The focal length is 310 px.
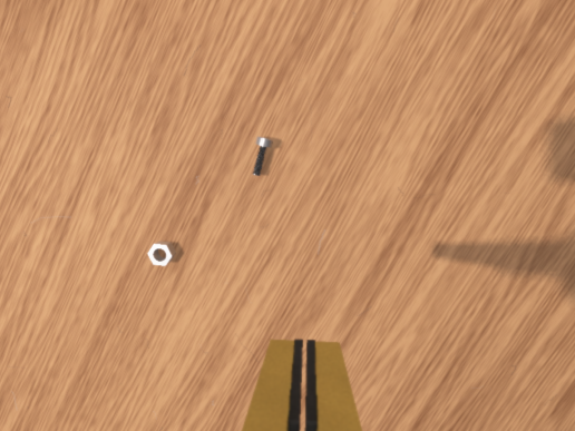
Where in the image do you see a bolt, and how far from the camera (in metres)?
(261, 154), 0.176 metres

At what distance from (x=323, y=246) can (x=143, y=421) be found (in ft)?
0.570

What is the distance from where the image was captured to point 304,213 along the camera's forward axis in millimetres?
187

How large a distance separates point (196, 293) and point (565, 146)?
23.4 centimetres

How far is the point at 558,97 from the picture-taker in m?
0.164

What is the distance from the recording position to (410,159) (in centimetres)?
17.6

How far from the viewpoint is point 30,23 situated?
178mm

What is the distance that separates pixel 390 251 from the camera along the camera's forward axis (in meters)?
0.188

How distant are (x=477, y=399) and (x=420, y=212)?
12.8 cm

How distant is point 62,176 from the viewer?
19.4 centimetres

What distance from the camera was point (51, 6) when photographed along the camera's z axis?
17.5 centimetres

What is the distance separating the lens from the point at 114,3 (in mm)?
172

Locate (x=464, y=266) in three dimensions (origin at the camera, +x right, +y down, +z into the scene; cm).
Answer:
(10.7, 3.1, 18.6)

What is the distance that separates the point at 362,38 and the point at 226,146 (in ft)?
0.321

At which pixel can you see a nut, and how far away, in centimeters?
[156,255], 19.6 centimeters

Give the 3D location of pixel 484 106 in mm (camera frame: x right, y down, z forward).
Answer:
(111, -61, 168)
